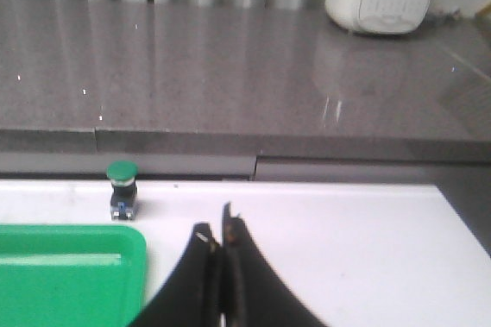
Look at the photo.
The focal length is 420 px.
Imagine arms parked at each side of the frame. Which arm, left or right, would need to stretch more to reach the green tray @ (26, 289)?
[1] left
[2] right
2
Would the green button @ (122, 169) be right of centre in a horizontally flipped copy of this image?
[1] yes
[2] no
1
A card covers exactly one half of the image, left or right. Which half must it be if the green button @ (122, 169) is hidden?
[1] left
[2] right
1
